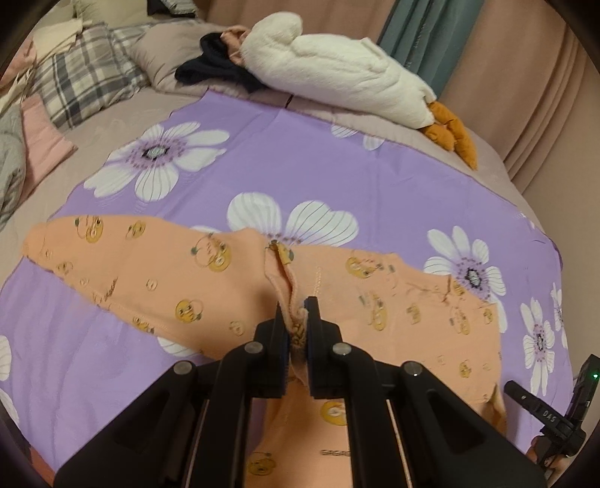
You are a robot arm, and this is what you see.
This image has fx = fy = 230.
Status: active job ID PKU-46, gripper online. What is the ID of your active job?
The active job ID is PKU-46.
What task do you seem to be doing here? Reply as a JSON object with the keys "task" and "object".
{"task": "handling a garment, possibly to fold it or lay it flat", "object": "peach patterned garment"}
what is distance of the white plush goose at pixel (338, 71) to the camera
Answer in cm. Digits only.
36.7
how much behind the spot at pixel (320, 266) is the spot at pixel (223, 54)
Answer in cm. Digits only.
14.9
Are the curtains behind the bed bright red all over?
No, the curtains are tan with a teal section.
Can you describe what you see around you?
I'm over a bed where a peach garment with small yellow cartoon prints lies on a purple sheet with big white flowers, and my gripper is at a raised fold of the fabric. Farther back are a white plush toy with orange parts, some dark clothing and several pillows, including a plaid one. Curtains hang behind the bed, and part of another black device is visible at the right edge.
how far away is the purple flowered sheet at pixel (300, 158) from the camera in this shot
Answer in cm. Digits only.
38.3
